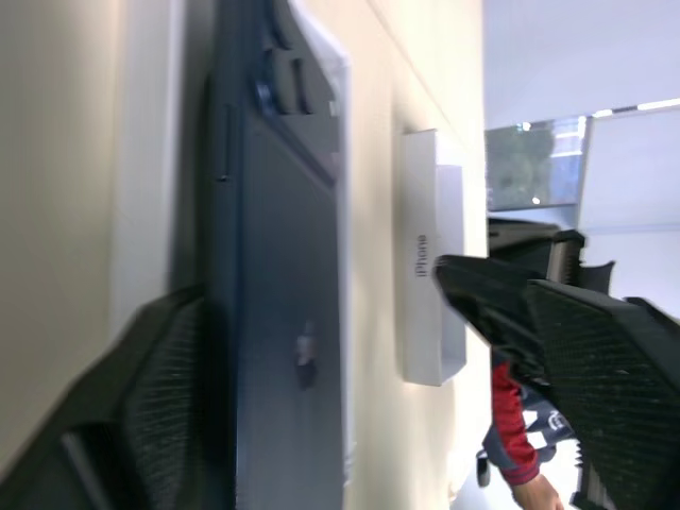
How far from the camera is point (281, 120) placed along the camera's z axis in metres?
0.11

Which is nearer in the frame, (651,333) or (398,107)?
(651,333)

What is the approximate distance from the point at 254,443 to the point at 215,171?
2.23 inches

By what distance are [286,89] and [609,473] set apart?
0.11 m

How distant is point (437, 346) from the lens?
0.31 meters

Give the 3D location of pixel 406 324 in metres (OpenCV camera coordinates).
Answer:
(0.050, 0.051, 0.314)

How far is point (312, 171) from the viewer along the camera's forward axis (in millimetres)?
138

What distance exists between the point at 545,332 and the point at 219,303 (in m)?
0.07

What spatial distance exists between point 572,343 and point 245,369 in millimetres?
64

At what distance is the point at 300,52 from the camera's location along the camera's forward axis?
0.418 ft

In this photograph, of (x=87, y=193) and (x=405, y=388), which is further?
(x=405, y=388)

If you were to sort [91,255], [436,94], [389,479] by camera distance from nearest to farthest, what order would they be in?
[91,255] → [389,479] → [436,94]

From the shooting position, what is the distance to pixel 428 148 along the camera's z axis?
0.32 metres

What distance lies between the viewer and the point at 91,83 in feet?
0.31

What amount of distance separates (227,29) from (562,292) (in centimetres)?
9.1

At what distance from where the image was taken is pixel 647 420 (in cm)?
6.2

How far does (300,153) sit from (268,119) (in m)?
0.02

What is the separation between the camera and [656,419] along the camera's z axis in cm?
6.0

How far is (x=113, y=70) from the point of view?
100 mm

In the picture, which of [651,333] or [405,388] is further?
[405,388]

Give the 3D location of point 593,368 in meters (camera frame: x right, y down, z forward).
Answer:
(0.045, 0.020, 0.074)

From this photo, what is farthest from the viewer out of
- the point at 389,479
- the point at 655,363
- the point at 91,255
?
the point at 389,479

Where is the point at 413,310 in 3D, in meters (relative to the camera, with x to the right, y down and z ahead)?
(0.055, 0.040, 0.312)
